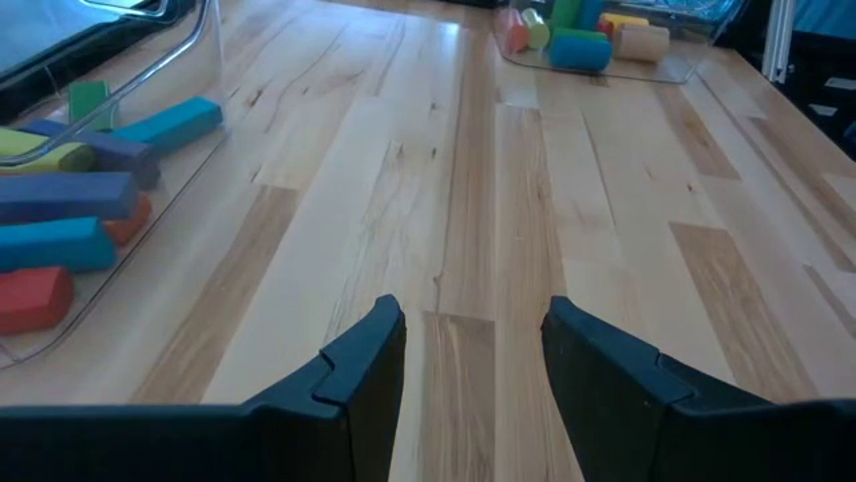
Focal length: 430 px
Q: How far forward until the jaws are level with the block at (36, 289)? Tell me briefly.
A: Approximately 81 mm.
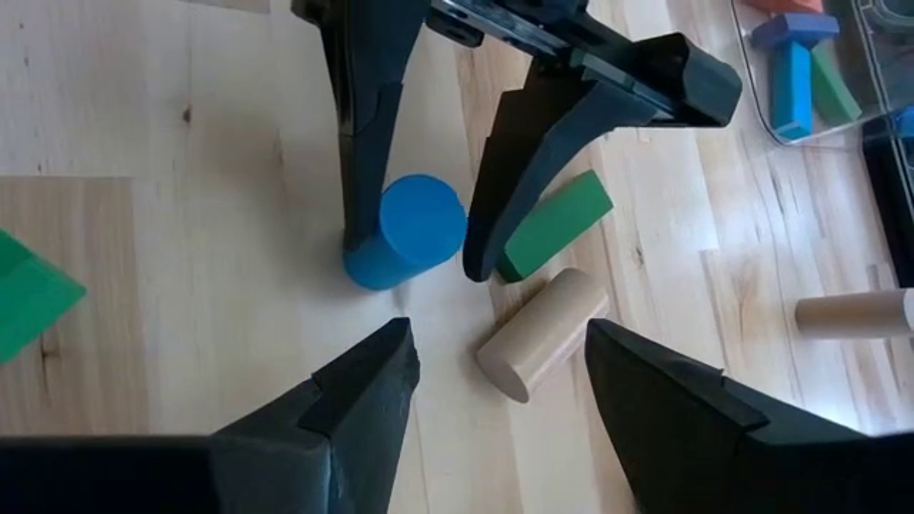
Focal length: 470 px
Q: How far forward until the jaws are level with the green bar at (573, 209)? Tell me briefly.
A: Approximately 132 mm.
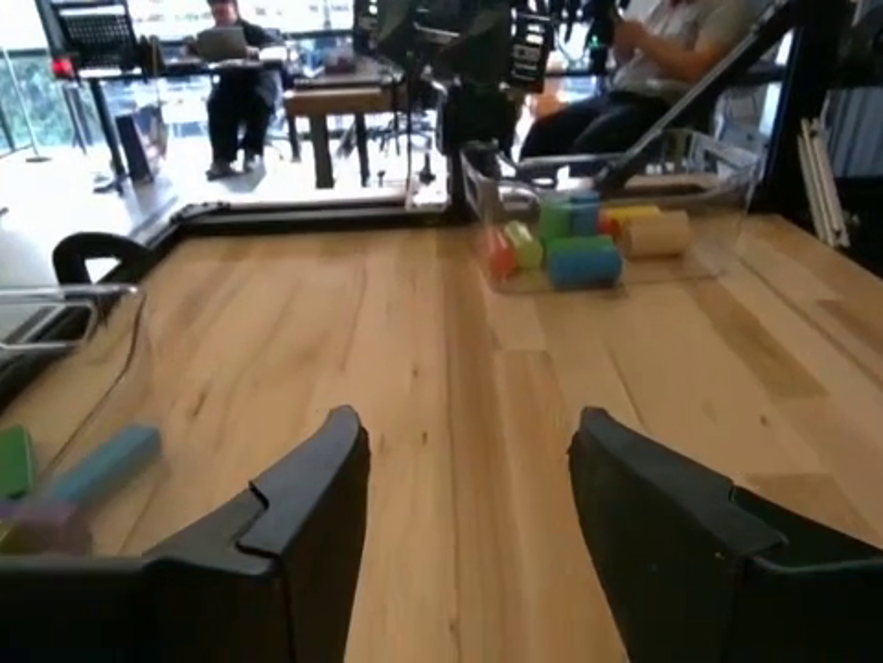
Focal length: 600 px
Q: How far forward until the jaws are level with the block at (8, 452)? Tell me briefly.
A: Approximately 222 mm.
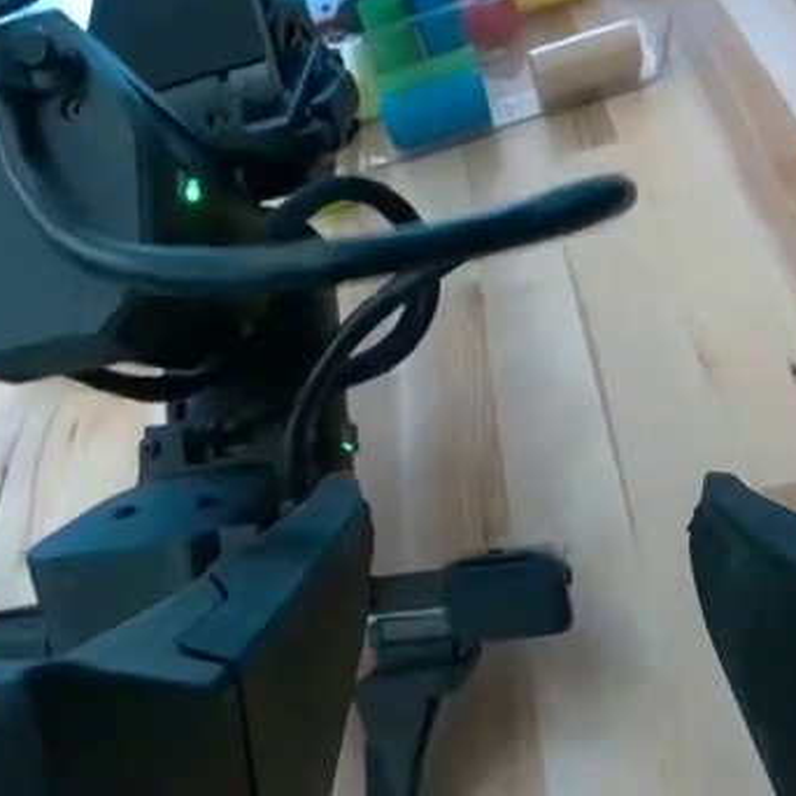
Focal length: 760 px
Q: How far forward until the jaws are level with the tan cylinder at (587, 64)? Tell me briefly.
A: Approximately 372 mm.
